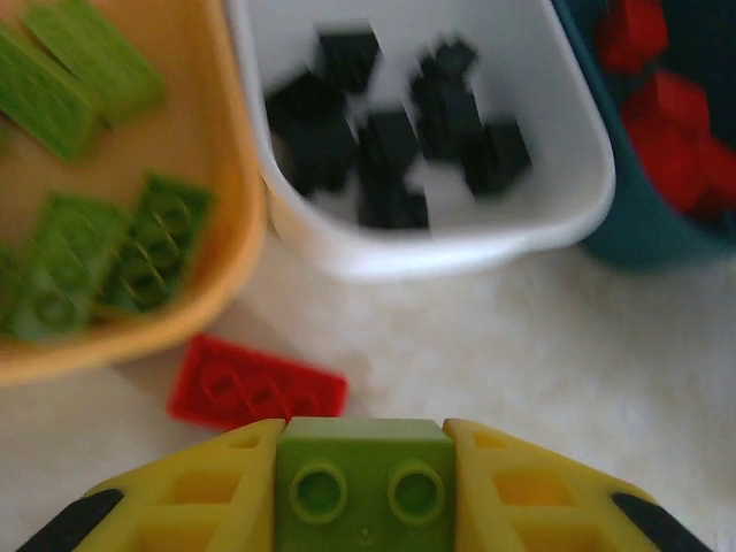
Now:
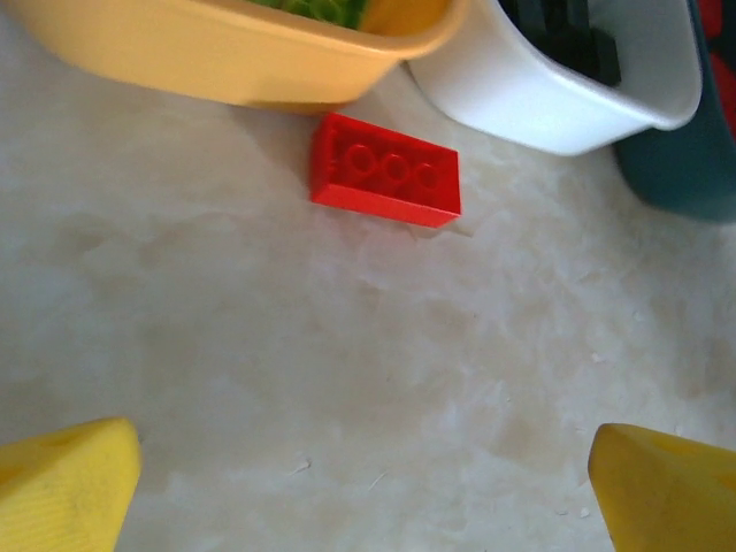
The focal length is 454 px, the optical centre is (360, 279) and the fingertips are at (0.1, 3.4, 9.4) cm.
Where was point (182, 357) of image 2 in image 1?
out of view
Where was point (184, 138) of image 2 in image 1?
[51, 412]
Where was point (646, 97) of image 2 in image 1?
[557, 183]
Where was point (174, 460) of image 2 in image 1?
out of view
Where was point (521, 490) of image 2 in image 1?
out of view
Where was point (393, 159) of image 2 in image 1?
[257, 377]
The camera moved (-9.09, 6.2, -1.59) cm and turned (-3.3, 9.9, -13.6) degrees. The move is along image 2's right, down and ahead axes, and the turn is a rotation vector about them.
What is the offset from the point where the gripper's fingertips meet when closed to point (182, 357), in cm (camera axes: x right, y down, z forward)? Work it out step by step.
Match in image 1: out of view, so can't triangulate
Depth by eye: about 15.5 cm
Right of the camera = (x - centre x) * depth / focal length = (182 - 360) * 15.5 / 454 = -6.1 cm
Down from the camera = (y - centre y) * depth / focal length = (357 - 279) * 15.5 / 454 = 2.7 cm
Offset = (right, down, depth) - fingertips = (-6.1, 2.7, 15.5) - (0.1, 3.4, 9.4) = (-6.2, -0.7, 6.1) cm
Would closing now pinch that exact spot? no
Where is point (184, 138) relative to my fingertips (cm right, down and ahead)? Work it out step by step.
Match in image 1: (51, 412)
Lens distortion: small
Corrected for the turn = (51, 412) rotated by (3.3, -9.9, 13.6) degrees = (-100, 306)
Disparity in x = -100 - 184 = -284 px
Pixels from centre = -100 - 360 = -460 px
Depth = (focal length * move right - pixels from centre * move ahead) / disparity = (454 * (-9.09) - (-460) * (-1.59)) / (-284) = (-4126.86 - 731.4) / (-284) = -4858.26 / (-284) = 17.1 cm
Right of the camera = (x - centre x) * depth / focal length = (184 - 360) * 17.1 / 454 = -6.6 cm
Down from the camera = (y - centre y) * depth / focal length = (138 - 279) * 17.1 / 454 = -5.3 cm
Offset = (right, down, depth) - fingertips = (-6.6, -5.3, 17.1) - (0.1, 3.4, 9.4) = (-6.7, -8.7, 7.7) cm
Would closing now pinch that exact spot? no
